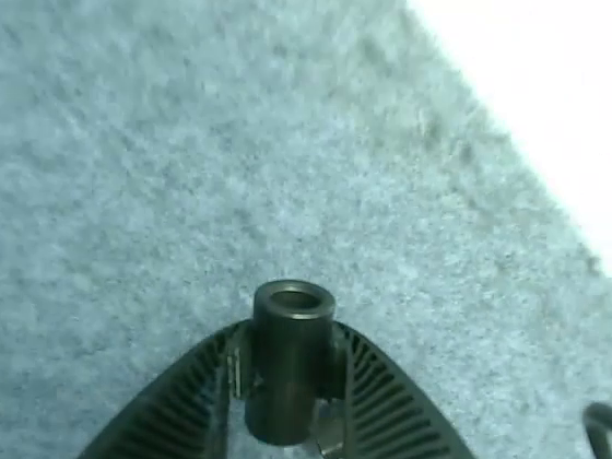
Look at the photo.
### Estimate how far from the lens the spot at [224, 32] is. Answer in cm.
15 cm.

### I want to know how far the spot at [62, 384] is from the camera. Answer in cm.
17 cm.

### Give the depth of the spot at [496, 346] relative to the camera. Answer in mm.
171 mm.

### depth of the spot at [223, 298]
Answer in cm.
17 cm.

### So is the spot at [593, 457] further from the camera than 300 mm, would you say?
Nope.

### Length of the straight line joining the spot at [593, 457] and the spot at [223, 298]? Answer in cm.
15 cm.

